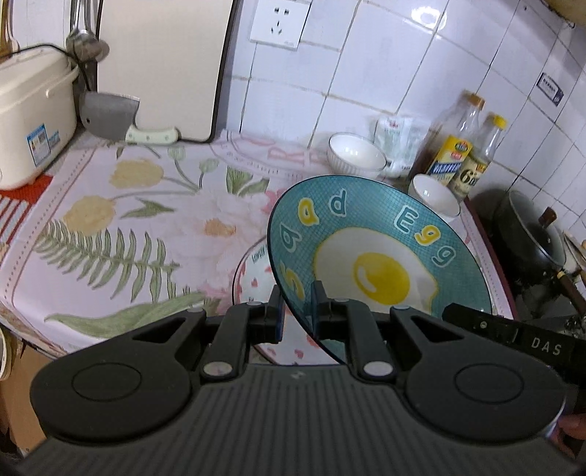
1. How far is point (250, 409) to the cutting board at pixel (161, 66) (centimetres)? It may not be in the frame, in which case answer missing.
approximately 52.5 cm
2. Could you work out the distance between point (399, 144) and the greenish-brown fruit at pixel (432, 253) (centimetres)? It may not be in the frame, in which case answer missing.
missing
3. Point (167, 220) is how far from the camera (centimetres)?
approximately 36.7 cm
4. Is a black pot in the frame? Answer yes or no.
yes
5. How far is point (393, 101) from me, looking through this camera (centimetres)?
approximately 48.8 cm
